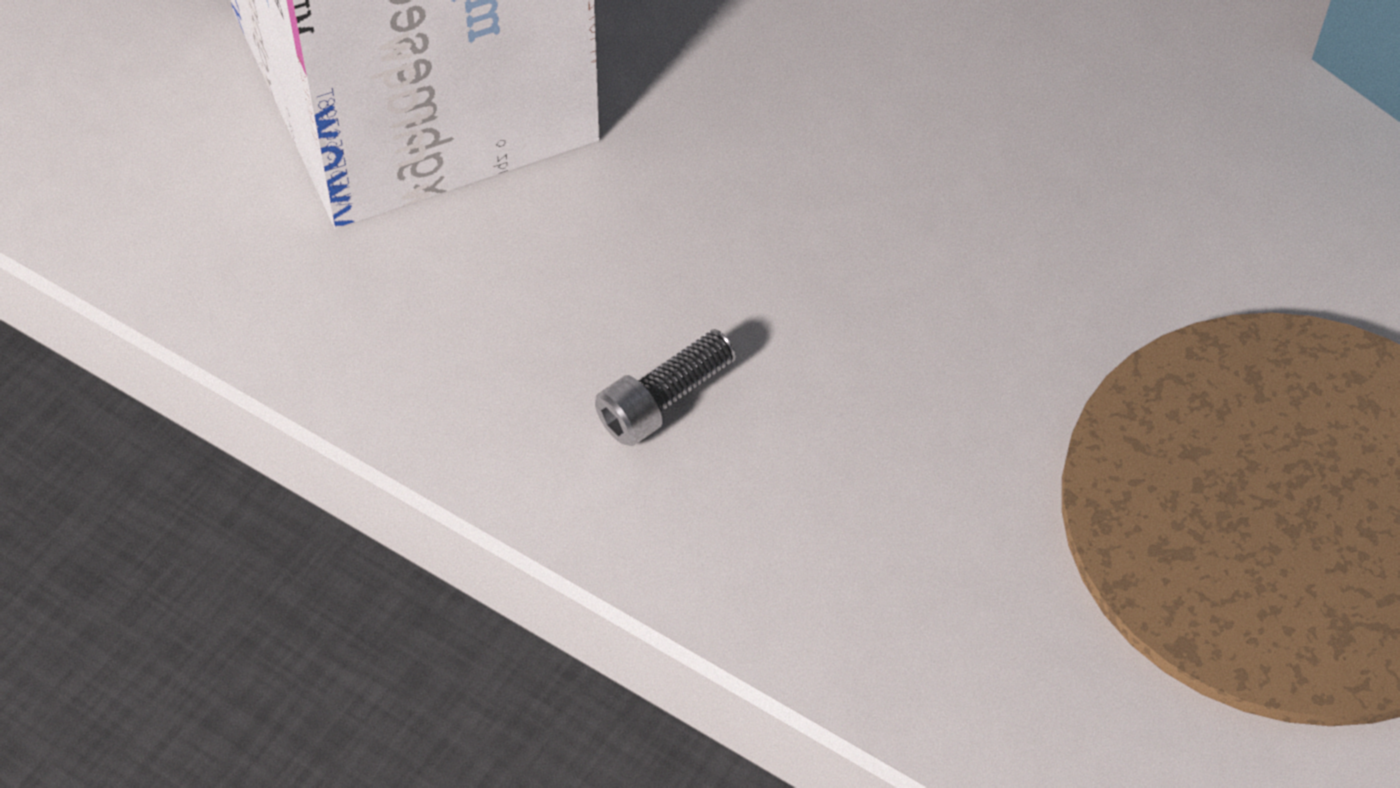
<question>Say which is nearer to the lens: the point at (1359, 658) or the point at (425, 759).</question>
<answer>the point at (1359, 658)</answer>
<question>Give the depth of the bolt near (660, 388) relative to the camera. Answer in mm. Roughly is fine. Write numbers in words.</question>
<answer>four hundred sixty-two millimetres</answer>
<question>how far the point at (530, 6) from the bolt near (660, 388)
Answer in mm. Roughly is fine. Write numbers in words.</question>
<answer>eighty millimetres</answer>
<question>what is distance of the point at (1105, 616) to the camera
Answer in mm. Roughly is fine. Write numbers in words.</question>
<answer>four hundred forty-five millimetres</answer>
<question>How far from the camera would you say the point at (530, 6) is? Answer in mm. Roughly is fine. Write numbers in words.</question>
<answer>four hundred sixty-eight millimetres</answer>
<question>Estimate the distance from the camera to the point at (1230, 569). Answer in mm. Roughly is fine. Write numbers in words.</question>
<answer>four hundred forty-seven millimetres</answer>
